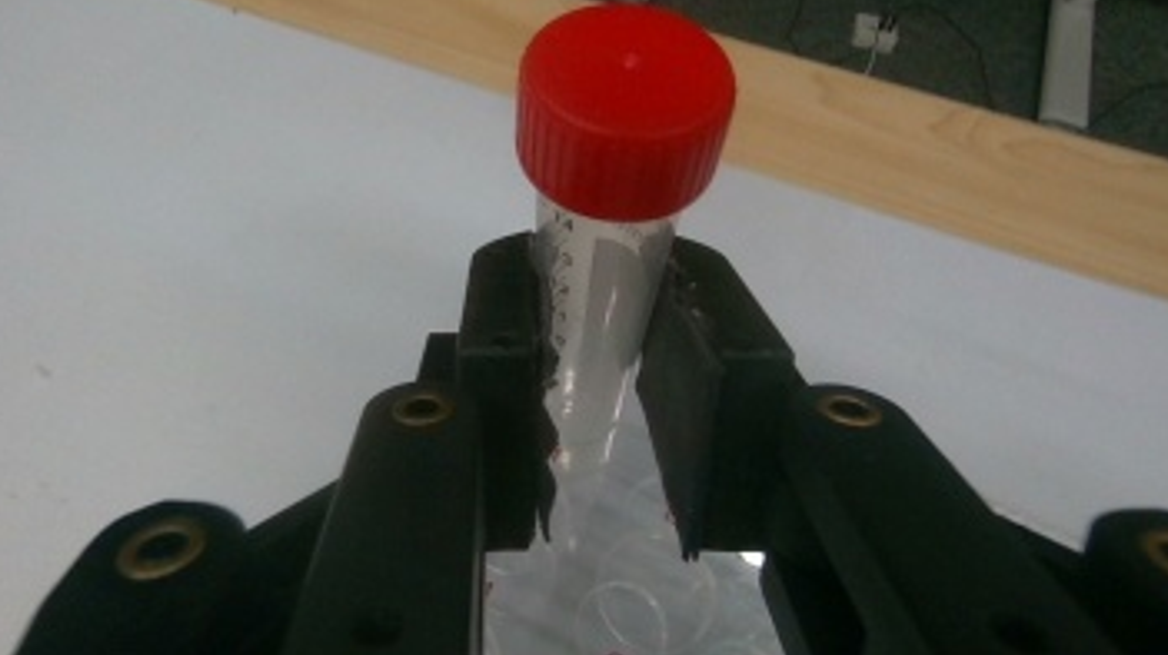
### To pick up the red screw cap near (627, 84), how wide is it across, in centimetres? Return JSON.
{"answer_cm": 1.6}

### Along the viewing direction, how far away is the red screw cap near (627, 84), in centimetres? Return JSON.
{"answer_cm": 5.5}

